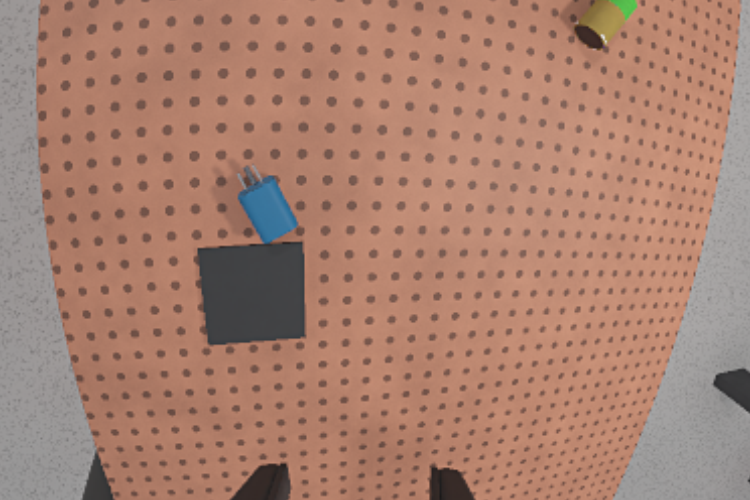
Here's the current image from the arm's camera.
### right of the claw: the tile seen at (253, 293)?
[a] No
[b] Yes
[a]

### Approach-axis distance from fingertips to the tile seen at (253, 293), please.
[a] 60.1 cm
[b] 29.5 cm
[b]

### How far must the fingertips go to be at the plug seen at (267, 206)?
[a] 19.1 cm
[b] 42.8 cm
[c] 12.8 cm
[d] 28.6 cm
[d]

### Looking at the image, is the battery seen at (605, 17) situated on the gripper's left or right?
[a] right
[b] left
[a]

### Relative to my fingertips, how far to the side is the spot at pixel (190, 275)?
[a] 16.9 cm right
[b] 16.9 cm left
[b]

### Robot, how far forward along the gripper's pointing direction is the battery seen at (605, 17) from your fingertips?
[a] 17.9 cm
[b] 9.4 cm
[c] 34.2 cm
[c]

